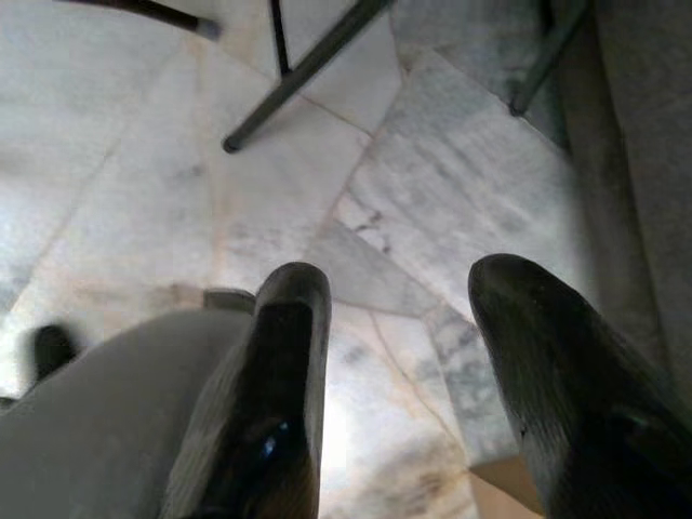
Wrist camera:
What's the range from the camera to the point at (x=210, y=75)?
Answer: Roughly 60.4 centimeters
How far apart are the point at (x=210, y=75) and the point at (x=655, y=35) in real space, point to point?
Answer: Roughly 51.4 centimeters
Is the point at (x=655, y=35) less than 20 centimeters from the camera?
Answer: Nope
